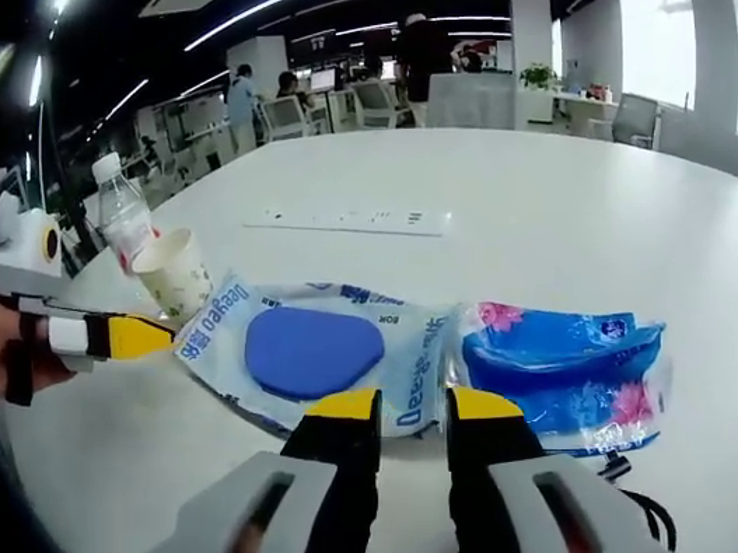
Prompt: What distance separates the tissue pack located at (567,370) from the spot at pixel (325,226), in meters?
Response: 0.30 meters

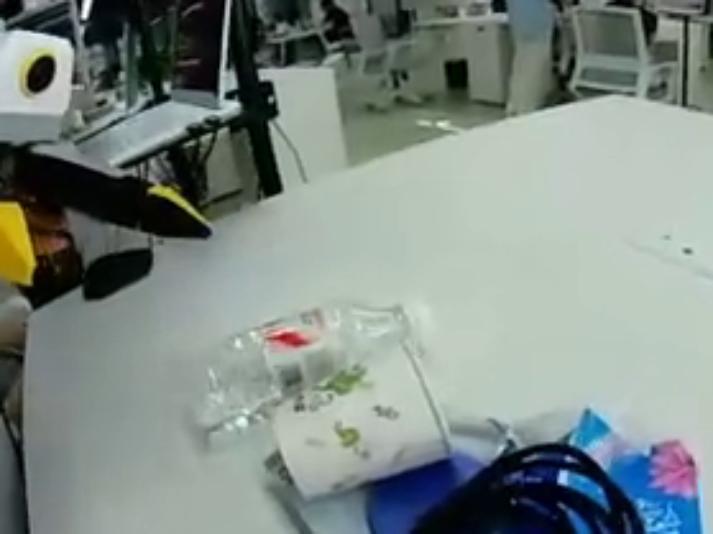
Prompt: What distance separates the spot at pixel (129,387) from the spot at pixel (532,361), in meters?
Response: 0.33 meters

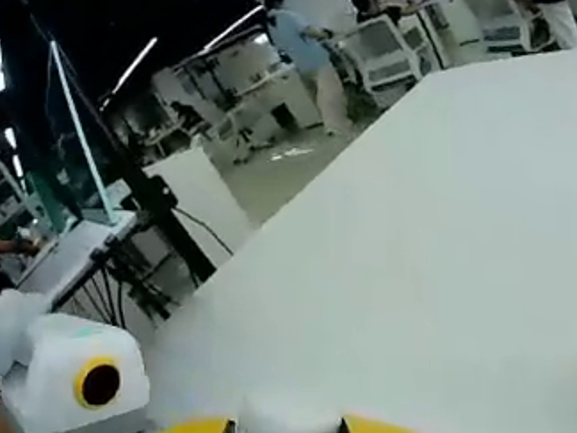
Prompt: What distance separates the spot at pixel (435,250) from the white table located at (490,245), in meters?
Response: 0.06 meters

